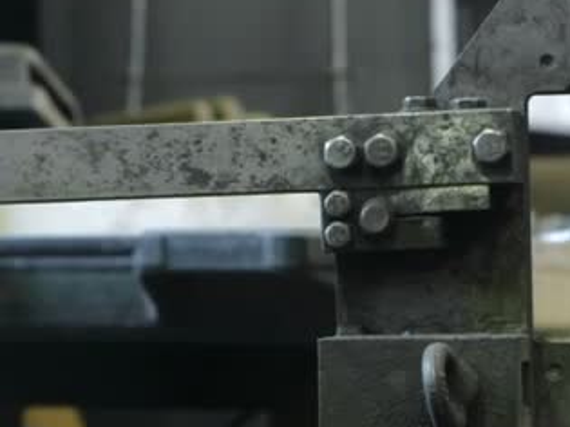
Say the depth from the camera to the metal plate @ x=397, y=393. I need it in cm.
93.1 centimeters

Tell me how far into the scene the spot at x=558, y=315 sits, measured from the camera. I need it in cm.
153.1 centimeters

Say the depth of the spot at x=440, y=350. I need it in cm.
90.9 centimeters

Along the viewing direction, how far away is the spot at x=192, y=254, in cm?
128.5 centimeters

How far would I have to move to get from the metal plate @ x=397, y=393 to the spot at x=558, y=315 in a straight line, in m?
0.605 meters

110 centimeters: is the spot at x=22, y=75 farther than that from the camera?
Yes

